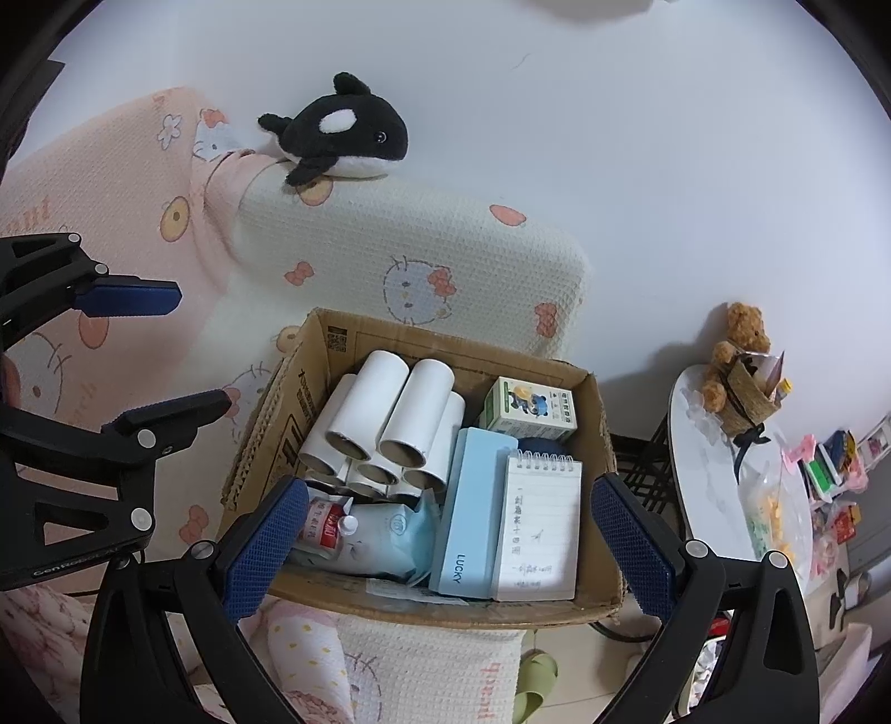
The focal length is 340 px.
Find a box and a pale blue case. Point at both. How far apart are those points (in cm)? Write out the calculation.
Box: pixel (446, 612), depth ≈ 19.7 cm
Pale blue case: pixel (474, 513), depth ≈ 28.4 cm
Offset across the image ≈ 4.9 cm
Depth offset = 28.4 − 19.7 = 8.7 cm
Straight-line distance = √(offset across the image² + depth offset²) = √(4.9² + 8.7²) = 10.0 cm
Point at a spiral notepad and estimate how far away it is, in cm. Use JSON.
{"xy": [538, 535], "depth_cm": 27.2}
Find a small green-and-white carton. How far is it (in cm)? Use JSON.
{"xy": [532, 407], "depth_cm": 33.2}
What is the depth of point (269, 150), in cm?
43.5
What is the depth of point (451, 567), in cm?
25.8
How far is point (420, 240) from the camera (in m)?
0.436
